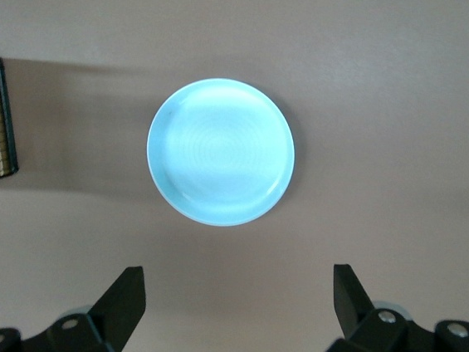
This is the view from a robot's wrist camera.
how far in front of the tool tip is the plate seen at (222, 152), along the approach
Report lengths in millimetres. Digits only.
262
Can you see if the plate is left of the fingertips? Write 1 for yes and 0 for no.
1
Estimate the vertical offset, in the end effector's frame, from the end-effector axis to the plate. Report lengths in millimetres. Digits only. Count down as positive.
-32
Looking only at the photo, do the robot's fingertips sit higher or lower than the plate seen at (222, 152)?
lower
